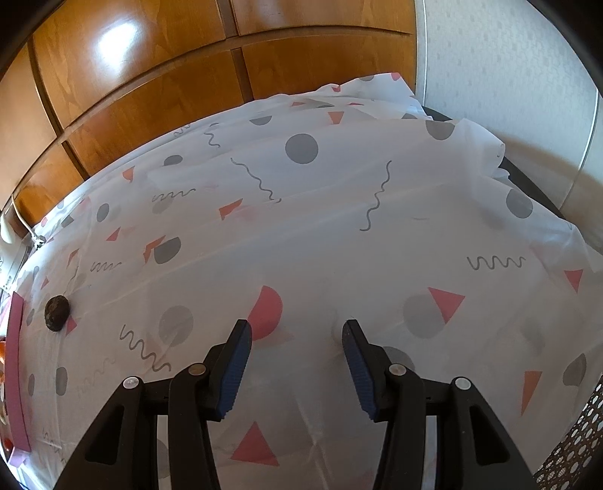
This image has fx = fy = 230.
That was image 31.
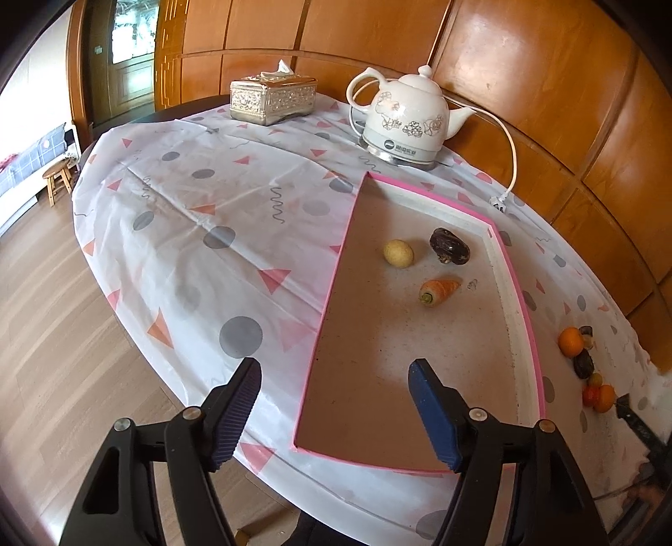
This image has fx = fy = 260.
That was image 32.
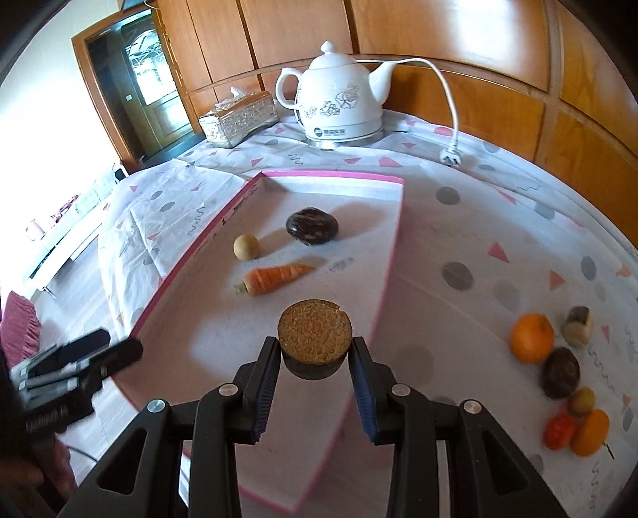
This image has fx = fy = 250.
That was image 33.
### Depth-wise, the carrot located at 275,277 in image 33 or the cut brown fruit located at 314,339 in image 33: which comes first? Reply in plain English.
It looks like the cut brown fruit is nearer.

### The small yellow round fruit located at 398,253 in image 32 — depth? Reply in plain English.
It's about 22 centimetres away.

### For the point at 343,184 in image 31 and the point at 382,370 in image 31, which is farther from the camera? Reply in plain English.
It would be the point at 343,184 in image 31.

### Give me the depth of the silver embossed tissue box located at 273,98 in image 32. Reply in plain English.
The depth is 39 centimetres.

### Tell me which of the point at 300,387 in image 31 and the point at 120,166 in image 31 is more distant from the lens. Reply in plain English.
I think the point at 120,166 in image 31.

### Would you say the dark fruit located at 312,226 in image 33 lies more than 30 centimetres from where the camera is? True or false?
False

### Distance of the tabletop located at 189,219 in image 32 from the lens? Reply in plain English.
Estimated at 22 centimetres.

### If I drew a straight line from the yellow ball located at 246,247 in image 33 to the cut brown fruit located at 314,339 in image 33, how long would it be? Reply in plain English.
~14 centimetres

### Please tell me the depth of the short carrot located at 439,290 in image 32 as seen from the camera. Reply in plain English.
Depth: 20 centimetres.

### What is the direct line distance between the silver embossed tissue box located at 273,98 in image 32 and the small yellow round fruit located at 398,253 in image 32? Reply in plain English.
~42 centimetres

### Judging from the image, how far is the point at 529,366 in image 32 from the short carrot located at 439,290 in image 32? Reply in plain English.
Somewhere around 11 centimetres.

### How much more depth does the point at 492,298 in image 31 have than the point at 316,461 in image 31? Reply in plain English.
3 centimetres farther.

